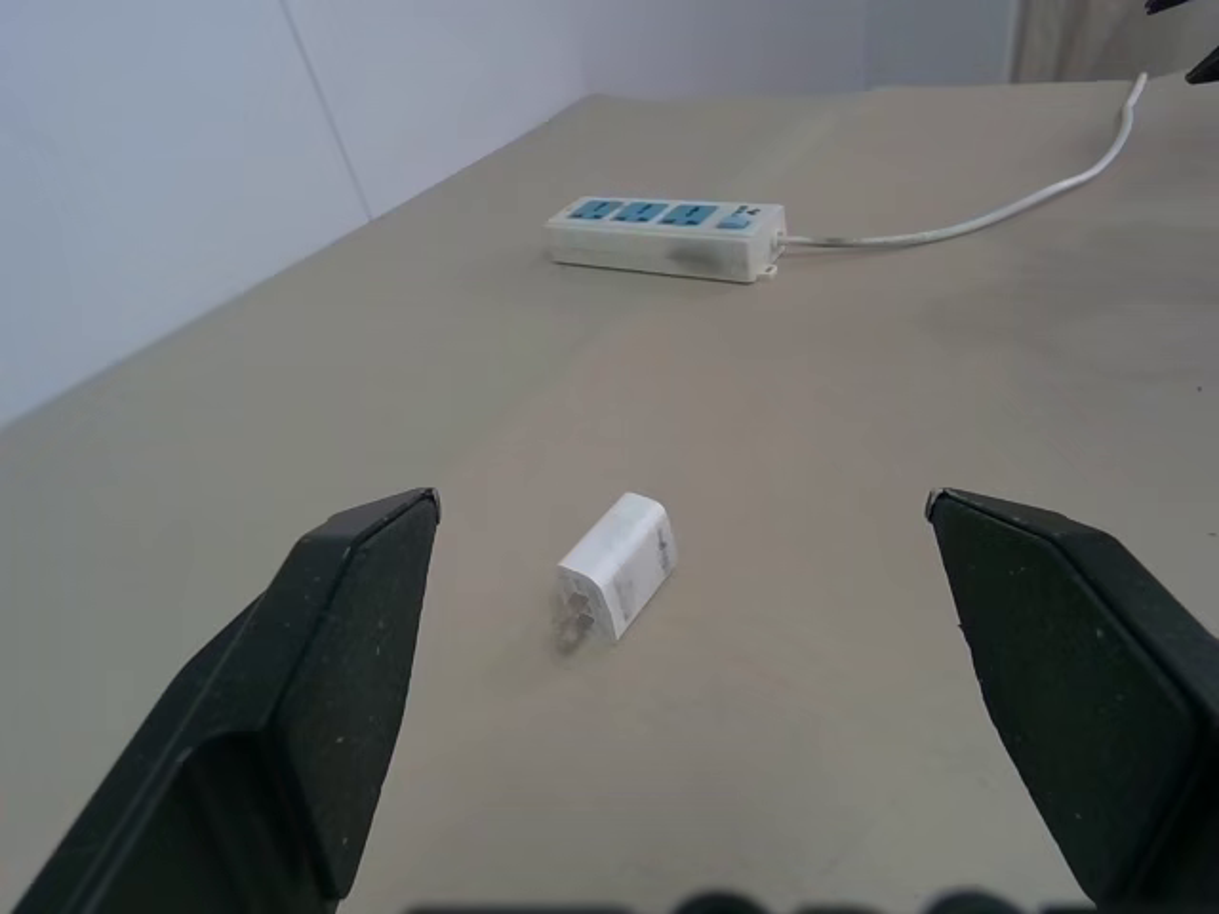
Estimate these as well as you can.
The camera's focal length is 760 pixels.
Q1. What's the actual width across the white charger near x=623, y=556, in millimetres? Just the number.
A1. 49

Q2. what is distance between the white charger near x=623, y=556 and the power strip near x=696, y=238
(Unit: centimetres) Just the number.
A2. 28.4

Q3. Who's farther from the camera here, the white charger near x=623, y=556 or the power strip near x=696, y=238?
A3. power strip

